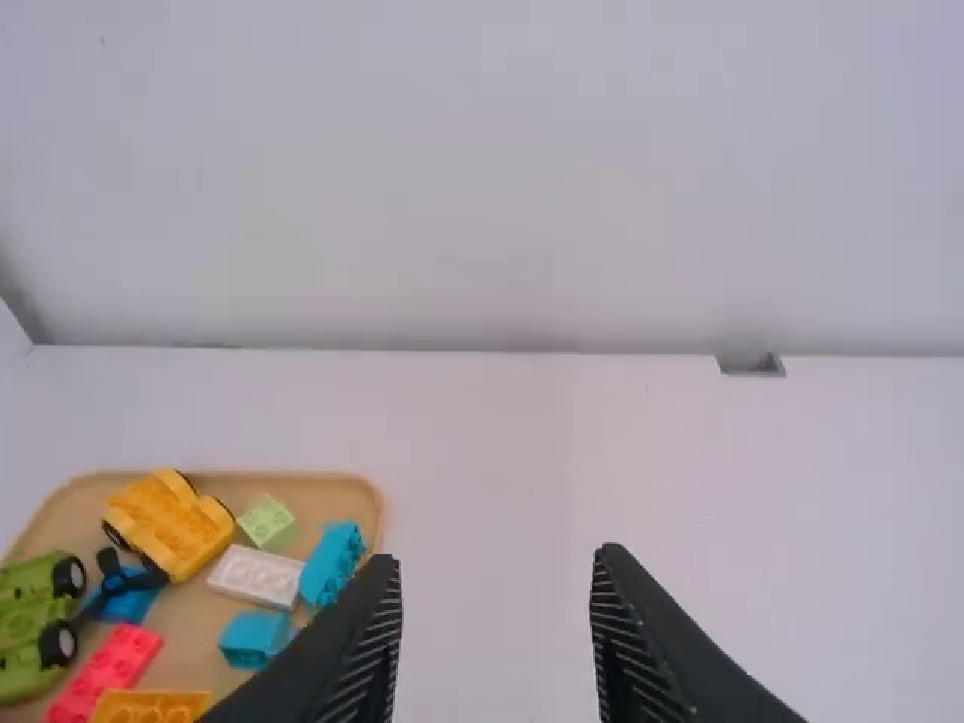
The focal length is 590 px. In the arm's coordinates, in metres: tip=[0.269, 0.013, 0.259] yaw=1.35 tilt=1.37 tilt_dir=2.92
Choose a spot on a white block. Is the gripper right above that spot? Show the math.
White block: at (258, 576)
Where the gripper would land: below the picture
Offset right in the picture ≈ -0.166 m
Offset up in the picture ≈ 0.179 m
Picture right, in the arm's axes = (cos(yaw), sin(yaw)) = (cos(1.35), sin(1.35)) = (0.219, 0.976)
Picture up, in the arm's axes = (-sin(yaw), cos(yaw)) = (-0.976, 0.219)
Move = offset right * picture right + offset up * picture up = -0.166 * (0.219, 0.976) + 0.179 * (-0.976, 0.219) = (-0.211, -0.123) m
Target = tip + move = (0.269, 0.013) + (-0.211, -0.123) = (0.058, -0.110) m
Distance to move = sqrt((-0.211)^2 + (-0.123)^2) = 0.244 m
Lined up (within 0.02 m)? 0.244 >= 0.02, so no
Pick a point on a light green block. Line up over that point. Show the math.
Light green block: at (267, 521)
Where the gripper would land: below the picture
Offset right in the picture ≈ -0.169 m
Offset up in the picture ≈ 0.218 m
Picture right, in the arm's axes = (cos(yaw), sin(yaw)) = (cos(1.35), sin(1.35)) = (0.219, 0.976)
Picture up, in the arm's axes = (-sin(yaw), cos(yaw)) = (-0.976, 0.219)
Move = offset right * picture right + offset up * picture up = -0.169 * (0.219, 0.976) + 0.218 * (-0.976, 0.219) = (-0.250, -0.117) m
Target = tip + move = (0.269, 0.013) + (-0.250, -0.117) = (0.019, -0.104) m
Distance to move = sqrt((-0.250)^2 + (-0.117)^2) = 0.276 m
Already lined up (within 0.02 m)? 0.276 >= 0.02, so no
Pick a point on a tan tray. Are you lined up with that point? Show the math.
Tan tray: at (309, 491)
Where the gripper would land: below the picture
Offset right in the picture ≈ -0.150 m
Offset up in the picture ≈ 0.259 m
Picture right, in the arm's axes = (cos(yaw), sin(yaw)) = (cos(1.35), sin(1.35)) = (0.219, 0.976)
Picture up, in the arm's axes = (-sin(yaw), cos(yaw)) = (-0.976, 0.219)
Move = offset right * picture right + offset up * picture up = -0.150 * (0.219, 0.976) + 0.259 * (-0.976, 0.219) = (-0.286, -0.090) m
Target = tip + move = (0.269, 0.013) + (-0.286, -0.090) = (-0.017, -0.077) m
Distance to move = sqrt((-0.286)^2 + (-0.090)^2) = 0.300 m
Lined up (within 0.02 m)? 0.300 >= 0.02, so no
